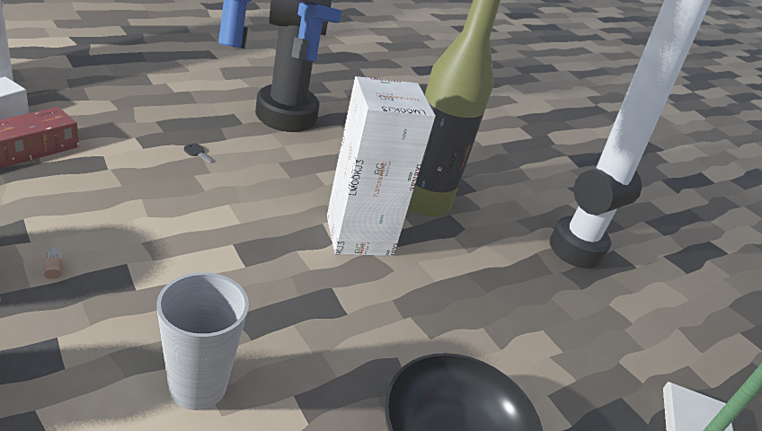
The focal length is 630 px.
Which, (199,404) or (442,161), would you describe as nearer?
(199,404)

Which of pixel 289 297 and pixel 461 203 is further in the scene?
pixel 461 203

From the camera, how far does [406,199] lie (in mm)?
705

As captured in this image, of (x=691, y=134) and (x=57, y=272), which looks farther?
(x=691, y=134)

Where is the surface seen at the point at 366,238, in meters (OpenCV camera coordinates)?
(-0.017, 0.026, 0.729)

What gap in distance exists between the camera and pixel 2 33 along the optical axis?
0.803 m

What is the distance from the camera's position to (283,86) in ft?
2.970

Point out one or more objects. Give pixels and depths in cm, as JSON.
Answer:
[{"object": "box", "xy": [377, 165], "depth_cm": 66.8}, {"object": "plug", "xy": [53, 264], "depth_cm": 61.5}]

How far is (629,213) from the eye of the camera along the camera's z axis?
954mm

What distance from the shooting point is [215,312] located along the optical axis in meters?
0.540

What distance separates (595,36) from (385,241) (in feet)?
3.788

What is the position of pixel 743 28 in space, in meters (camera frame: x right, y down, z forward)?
(1.168, -0.603, 2.043)

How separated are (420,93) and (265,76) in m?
0.457

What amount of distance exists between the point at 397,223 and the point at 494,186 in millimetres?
261

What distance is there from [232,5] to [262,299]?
1.017 ft

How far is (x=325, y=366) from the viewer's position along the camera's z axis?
1.980 feet

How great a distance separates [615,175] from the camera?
2.463 feet

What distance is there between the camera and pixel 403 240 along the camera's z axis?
2.573ft
